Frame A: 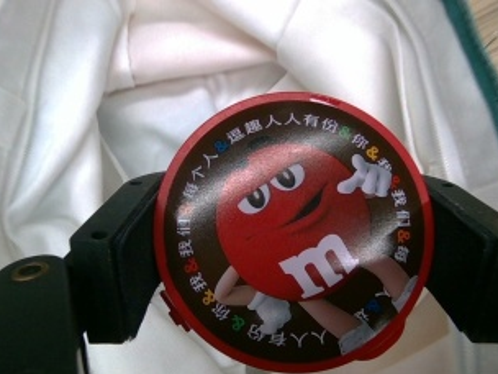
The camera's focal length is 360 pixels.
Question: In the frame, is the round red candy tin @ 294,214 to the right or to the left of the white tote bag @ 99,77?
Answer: Right

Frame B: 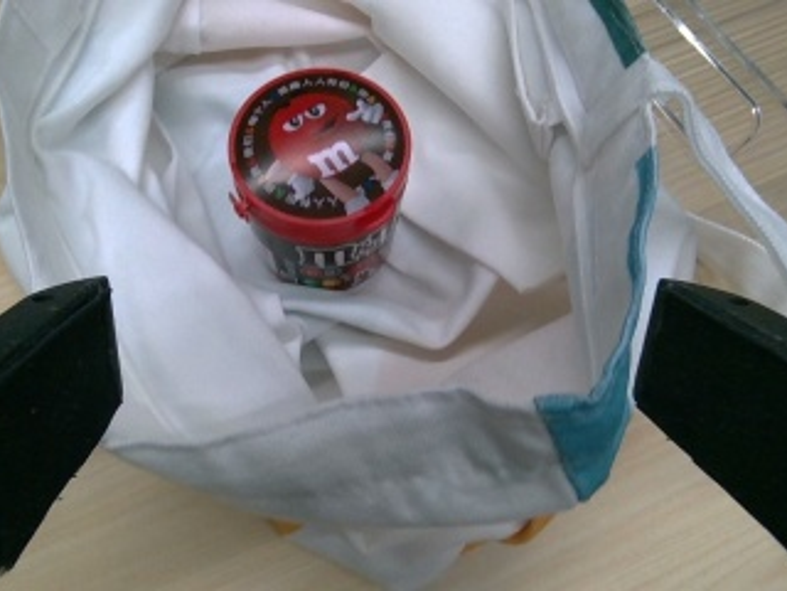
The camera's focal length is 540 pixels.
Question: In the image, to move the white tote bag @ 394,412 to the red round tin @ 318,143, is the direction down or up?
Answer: Up

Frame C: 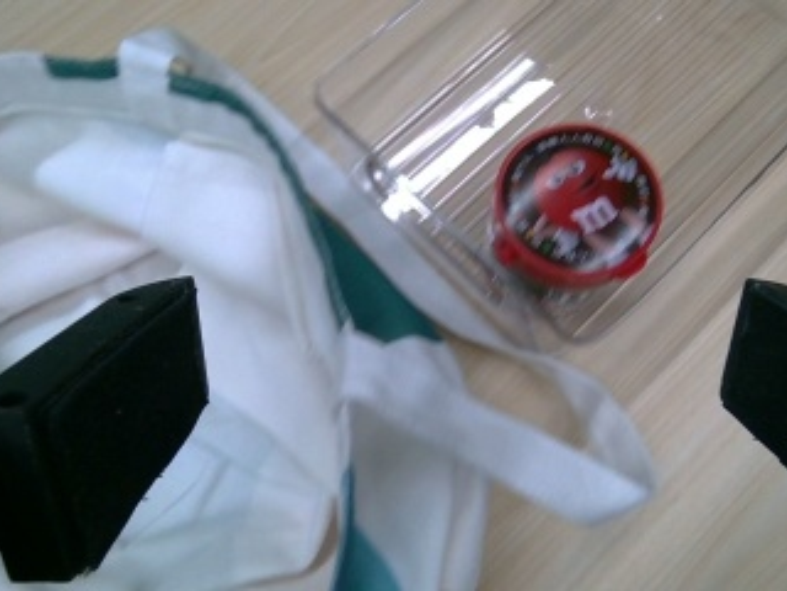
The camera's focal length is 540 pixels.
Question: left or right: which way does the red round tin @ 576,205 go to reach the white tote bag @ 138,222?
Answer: Left

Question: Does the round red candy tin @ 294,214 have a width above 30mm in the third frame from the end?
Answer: Yes

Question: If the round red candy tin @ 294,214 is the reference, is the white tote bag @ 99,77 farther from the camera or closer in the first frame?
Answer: Farther

